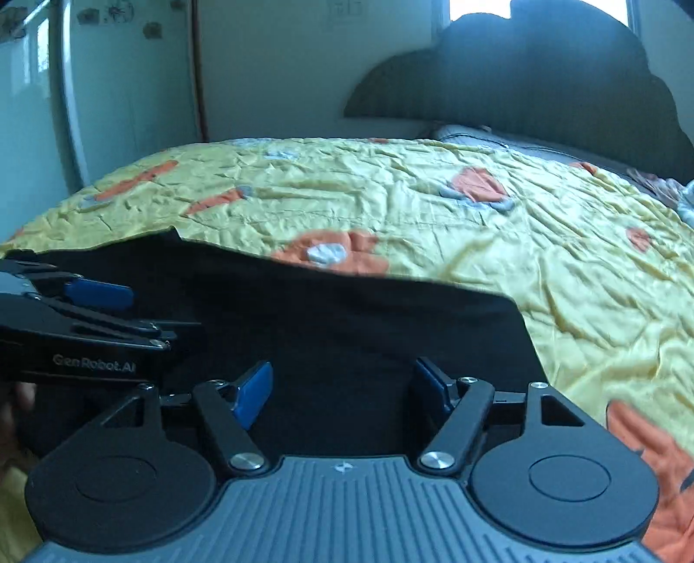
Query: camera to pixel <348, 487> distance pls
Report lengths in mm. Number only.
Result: 49
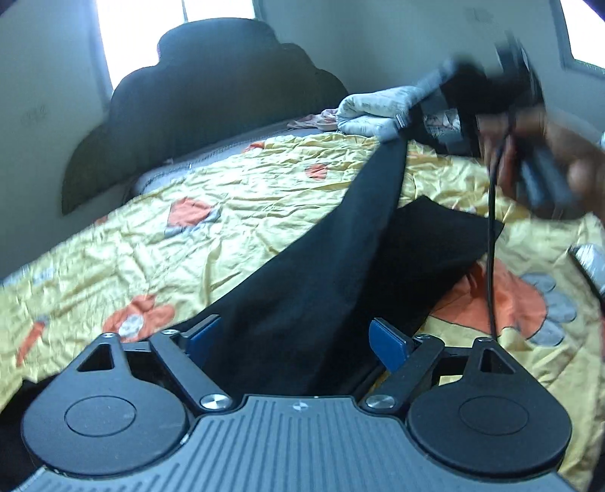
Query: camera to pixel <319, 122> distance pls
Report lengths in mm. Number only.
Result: 1184
